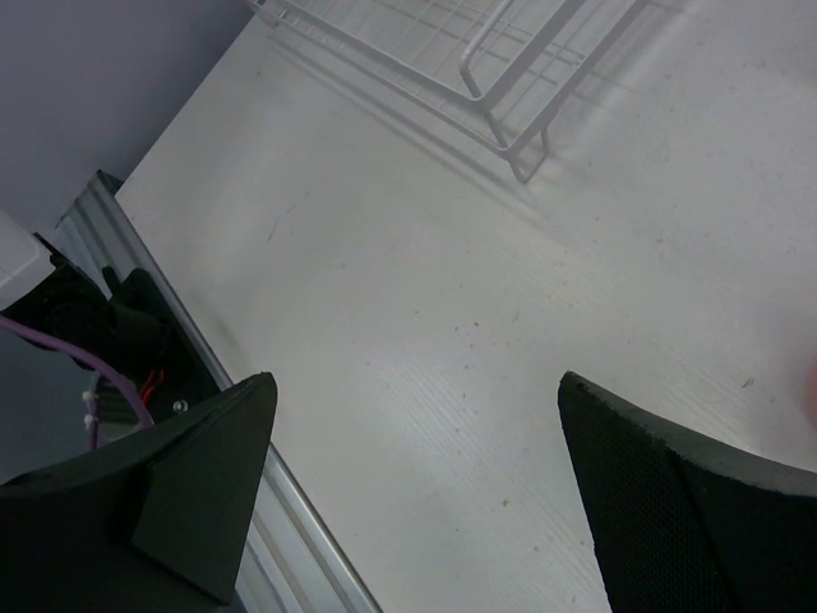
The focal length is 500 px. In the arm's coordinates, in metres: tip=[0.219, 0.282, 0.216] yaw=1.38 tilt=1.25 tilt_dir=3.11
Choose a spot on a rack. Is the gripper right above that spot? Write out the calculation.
Rack: pixel (501, 50)
Going straight down, the gripper lands at: (554, 435)
Offset right in the image ≈ -0.013 m
Offset up in the image ≈ 0.315 m
Image right, in the arm's axes = (cos(yaw), sin(yaw)) = (cos(1.38), sin(1.38)) = (0.190, 0.982)
Image up, in the arm's axes = (-sin(yaw), cos(yaw)) = (-0.982, 0.190)
Move = offset right × image right + offset up × image up = -0.013 × (0.190, 0.982) + 0.315 × (-0.982, 0.190) = (-0.312, 0.047) m
New position = tip + move = (0.219, 0.282) + (-0.312, 0.047) = (-0.093, 0.329) m
Length of the move = √((-0.312)² + 0.047²) = 0.316 m
Lined up (within 0.02 m)? 0.316 ≥ 0.02, so no
